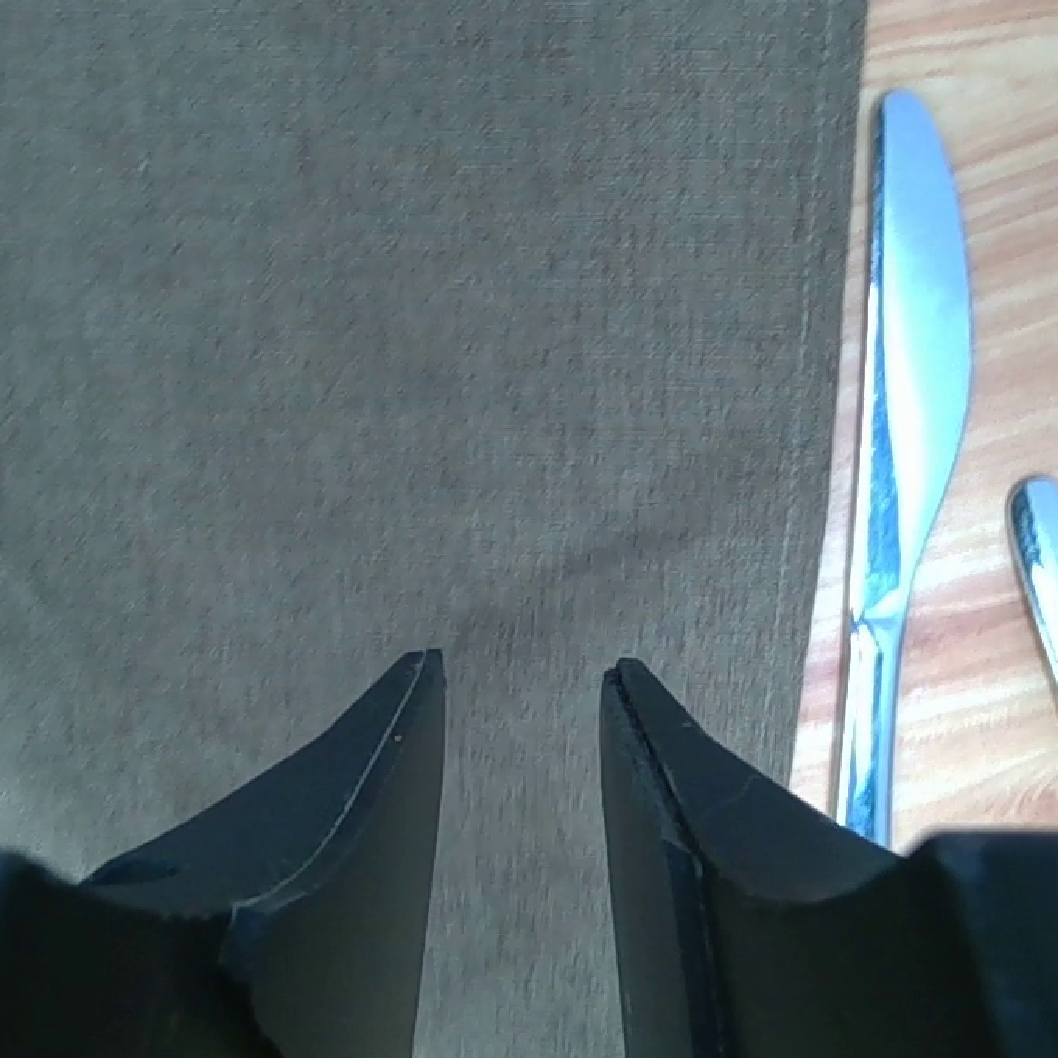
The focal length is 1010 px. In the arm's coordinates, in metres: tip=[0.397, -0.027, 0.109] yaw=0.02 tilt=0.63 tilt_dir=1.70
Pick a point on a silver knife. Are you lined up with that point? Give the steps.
Silver knife: at (917, 259)
Going straight down, the gripper lands at: (552, 531)
Error right in the image ≈ 0.077 m
Error up in the image ≈ 0.060 m
Image right, in the arm's axes = (cos(yaw), sin(yaw)) = (cos(0.02), sin(0.02)) = (1.000, 0.020)
Image up, in the arm's axes = (-sin(yaw), cos(yaw)) = (-0.020, 1.000)
Move = error right × image right + error up × image up = 0.077 × (1.000, 0.020) + 0.060 × (-0.020, 1.000) = (0.076, 0.062) m
New position = tip + move = (0.397, -0.027) + (0.076, 0.062) = (0.473, 0.035) m
Distance to move = √(0.076² + 0.062²) = 0.098 m
Lined up (within 0.02 m)? 0.098 ≥ 0.02, so no
